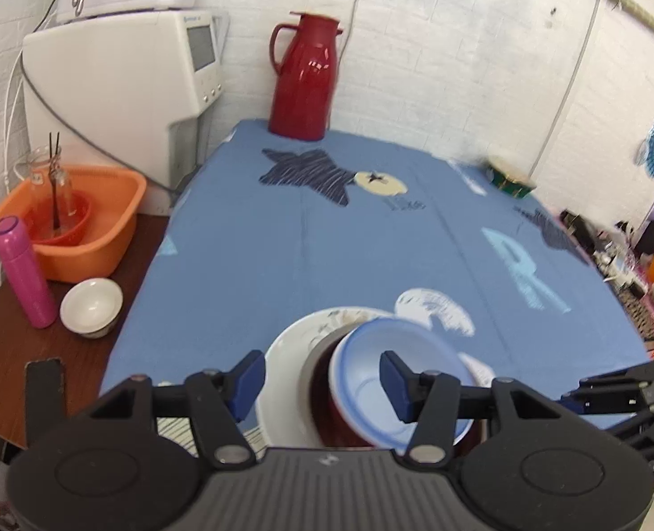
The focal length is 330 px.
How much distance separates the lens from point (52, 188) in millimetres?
461

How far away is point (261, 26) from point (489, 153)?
0.732m

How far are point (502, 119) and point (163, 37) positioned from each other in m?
0.887

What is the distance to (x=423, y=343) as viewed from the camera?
244mm

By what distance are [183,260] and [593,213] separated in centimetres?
143.2

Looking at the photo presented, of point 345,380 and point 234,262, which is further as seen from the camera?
point 234,262

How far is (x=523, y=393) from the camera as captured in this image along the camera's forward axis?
0.080 m

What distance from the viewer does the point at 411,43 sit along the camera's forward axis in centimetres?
68.1

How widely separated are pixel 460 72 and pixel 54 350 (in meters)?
1.079

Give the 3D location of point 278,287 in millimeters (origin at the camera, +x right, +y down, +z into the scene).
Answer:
(-54, 24, 363)

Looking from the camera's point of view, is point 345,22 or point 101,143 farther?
point 345,22

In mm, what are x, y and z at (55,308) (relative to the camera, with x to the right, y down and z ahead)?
(-474, 70, 435)

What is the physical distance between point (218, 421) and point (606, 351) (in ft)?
1.998

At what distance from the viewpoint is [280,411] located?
0.209m

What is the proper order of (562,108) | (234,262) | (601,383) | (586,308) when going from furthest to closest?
(562,108) → (586,308) → (234,262) → (601,383)

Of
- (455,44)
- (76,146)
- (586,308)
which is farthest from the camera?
(455,44)

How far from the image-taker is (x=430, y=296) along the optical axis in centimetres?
40.7

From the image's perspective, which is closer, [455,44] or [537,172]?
[455,44]

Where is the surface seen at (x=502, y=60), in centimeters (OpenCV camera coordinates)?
(47.4, -56.8, 69.2)

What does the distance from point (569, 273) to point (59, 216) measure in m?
1.049

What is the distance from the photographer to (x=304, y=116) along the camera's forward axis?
69.8cm

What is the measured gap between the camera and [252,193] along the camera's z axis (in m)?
0.501

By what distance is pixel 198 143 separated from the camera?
0.826 meters
